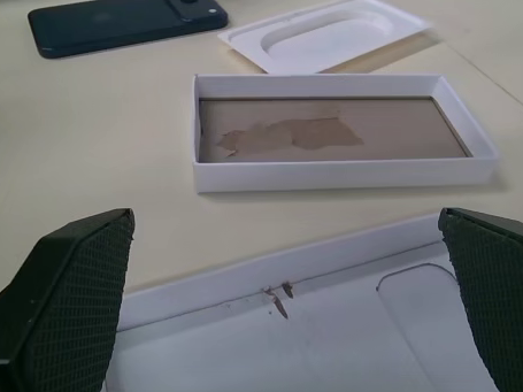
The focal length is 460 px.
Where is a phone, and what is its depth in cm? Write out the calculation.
Position in the image: (128, 18)
Endpoints: (33, 36), (219, 5)
Apparent size = √((219 − 33)² + (36 − 5)²) = 189 px
Actual size ≈ 15.5 cm
Depth = focal length × actual size / apparent size = 460 × 15.5 / 189 = 37.7 cm
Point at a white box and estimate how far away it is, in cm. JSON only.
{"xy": [336, 136], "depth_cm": 28.3}
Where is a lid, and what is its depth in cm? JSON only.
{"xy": [347, 355], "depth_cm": 18.4}
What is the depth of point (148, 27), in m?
0.37
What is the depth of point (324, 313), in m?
0.20
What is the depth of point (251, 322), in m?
0.19
